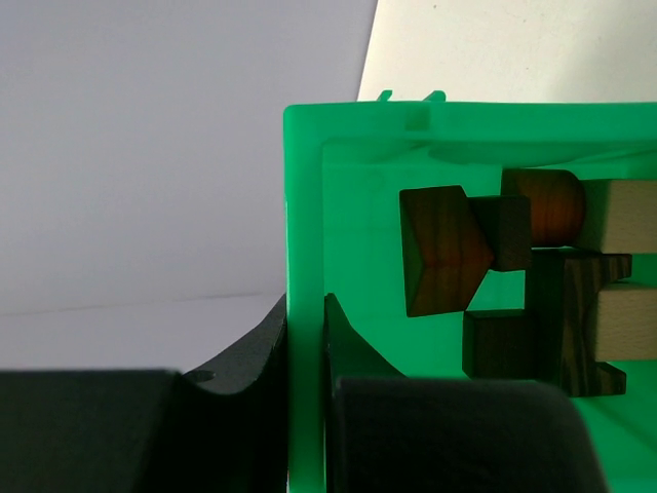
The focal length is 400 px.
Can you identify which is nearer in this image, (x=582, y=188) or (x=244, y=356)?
(x=244, y=356)

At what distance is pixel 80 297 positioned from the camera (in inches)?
26.54

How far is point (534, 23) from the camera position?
0.26 meters

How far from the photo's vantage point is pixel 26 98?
457mm

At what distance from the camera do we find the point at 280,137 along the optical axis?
0.57 meters

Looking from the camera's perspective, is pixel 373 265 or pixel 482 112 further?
pixel 373 265

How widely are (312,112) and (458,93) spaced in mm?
286

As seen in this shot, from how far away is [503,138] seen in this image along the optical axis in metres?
0.11

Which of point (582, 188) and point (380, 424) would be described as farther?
point (582, 188)

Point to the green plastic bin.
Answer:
[305,227]

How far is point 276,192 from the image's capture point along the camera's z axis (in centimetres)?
62.8

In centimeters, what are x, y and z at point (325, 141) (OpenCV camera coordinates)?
(0.0, -2.8, 10.4)

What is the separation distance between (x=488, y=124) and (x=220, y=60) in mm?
456

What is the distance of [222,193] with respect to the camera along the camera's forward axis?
60.7 centimetres

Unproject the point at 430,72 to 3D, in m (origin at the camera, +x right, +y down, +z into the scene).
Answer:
(0.100, -0.170, 0.385)

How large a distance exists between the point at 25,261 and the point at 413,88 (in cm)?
60.2

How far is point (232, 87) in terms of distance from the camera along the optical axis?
1.658 ft

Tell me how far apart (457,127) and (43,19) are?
0.50m
